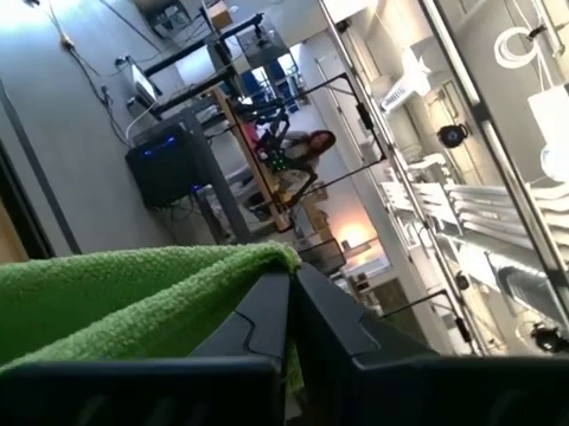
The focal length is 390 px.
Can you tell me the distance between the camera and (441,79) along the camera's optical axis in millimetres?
3784

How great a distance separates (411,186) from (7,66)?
4208 mm

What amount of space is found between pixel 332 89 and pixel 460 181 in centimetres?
177.3

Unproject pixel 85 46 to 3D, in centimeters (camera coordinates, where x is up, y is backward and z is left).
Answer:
(140.5, -309.1, 167.4)

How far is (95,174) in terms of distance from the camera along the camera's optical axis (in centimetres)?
247.1

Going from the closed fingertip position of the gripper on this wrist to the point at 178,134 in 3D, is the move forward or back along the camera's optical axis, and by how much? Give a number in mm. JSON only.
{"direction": "forward", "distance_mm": 2960}

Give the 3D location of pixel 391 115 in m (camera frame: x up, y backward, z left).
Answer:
(1.204, -4.841, -1.308)

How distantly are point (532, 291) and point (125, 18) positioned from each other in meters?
4.952

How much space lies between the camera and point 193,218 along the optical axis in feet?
12.066

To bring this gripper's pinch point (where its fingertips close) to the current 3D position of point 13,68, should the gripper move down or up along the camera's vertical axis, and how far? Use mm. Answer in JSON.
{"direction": "up", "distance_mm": 876}

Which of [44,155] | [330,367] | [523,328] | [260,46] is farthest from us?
[523,328]

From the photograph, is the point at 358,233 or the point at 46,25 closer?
the point at 46,25

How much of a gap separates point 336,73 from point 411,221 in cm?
203.6

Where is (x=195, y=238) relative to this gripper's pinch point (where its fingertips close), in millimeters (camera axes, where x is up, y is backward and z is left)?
(-224, -3489, 857)

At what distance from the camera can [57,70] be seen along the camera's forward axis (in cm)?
256.3

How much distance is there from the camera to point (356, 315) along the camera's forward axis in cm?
7.4

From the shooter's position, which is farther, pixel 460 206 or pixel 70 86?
pixel 460 206

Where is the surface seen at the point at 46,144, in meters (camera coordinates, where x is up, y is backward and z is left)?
(0.398, -2.121, 1.386)

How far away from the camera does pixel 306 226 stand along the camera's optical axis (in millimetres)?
4605

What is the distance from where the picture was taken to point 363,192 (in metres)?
4.813

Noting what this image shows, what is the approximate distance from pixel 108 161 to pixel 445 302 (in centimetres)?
407.4

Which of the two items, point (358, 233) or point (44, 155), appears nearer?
point (44, 155)

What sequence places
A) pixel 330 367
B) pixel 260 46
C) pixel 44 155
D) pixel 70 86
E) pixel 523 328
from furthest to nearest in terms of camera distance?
pixel 523 328 > pixel 260 46 > pixel 70 86 > pixel 44 155 > pixel 330 367

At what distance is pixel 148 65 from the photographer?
4.095 metres

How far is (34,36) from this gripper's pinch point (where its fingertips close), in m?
3.162

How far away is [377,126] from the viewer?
15.662ft

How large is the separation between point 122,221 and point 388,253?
11.048 feet
